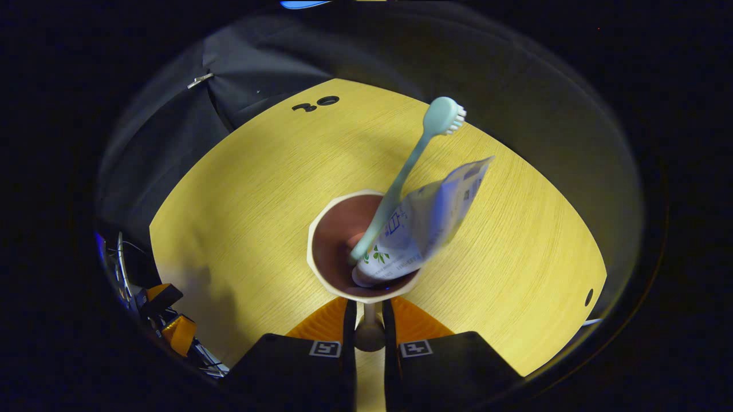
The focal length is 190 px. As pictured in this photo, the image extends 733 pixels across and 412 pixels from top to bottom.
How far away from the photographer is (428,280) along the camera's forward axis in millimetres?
188

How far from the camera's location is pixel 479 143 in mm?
291

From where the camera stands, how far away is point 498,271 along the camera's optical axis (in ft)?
0.60

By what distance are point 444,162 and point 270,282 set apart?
32.3 cm

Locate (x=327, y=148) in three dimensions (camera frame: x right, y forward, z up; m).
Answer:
(-0.069, 0.296, 0.122)

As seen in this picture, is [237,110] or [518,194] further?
[237,110]

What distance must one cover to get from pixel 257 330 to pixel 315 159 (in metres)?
0.31

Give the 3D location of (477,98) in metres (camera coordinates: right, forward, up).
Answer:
(0.214, 0.243, 0.248)

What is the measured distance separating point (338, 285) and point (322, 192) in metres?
0.17

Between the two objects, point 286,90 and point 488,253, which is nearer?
point 488,253

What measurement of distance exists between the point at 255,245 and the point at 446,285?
0.26m

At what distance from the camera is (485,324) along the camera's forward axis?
0.496ft

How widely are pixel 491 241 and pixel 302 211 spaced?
26.2 cm

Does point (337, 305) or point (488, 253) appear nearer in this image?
point (337, 305)

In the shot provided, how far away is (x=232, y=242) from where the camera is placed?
0.733ft

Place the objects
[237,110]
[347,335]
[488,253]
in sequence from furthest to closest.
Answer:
[237,110] > [488,253] > [347,335]

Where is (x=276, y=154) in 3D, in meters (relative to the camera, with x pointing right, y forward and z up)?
(-0.172, 0.302, 0.120)

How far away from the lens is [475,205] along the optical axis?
0.23 m

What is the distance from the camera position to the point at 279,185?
10.44 inches

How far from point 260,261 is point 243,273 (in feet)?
0.12

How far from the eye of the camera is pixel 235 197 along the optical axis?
0.866 ft

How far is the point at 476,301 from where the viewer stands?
0.555ft

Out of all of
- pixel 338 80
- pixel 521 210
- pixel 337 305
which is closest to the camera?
pixel 337 305
